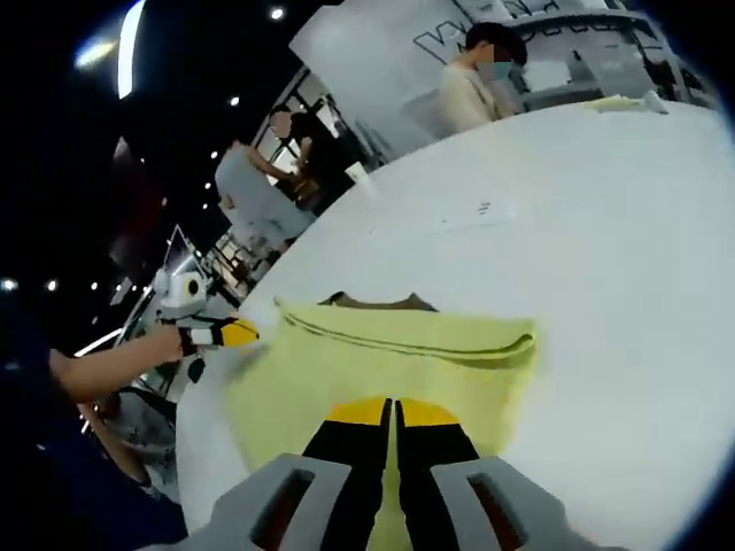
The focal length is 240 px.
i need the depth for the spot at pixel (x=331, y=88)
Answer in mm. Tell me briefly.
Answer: 1926 millimetres from the camera.
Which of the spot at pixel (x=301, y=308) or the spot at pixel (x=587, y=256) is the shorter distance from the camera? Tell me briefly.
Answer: the spot at pixel (x=587, y=256)
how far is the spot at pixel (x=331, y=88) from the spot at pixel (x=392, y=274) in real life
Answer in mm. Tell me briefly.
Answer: roughly 2725 millimetres
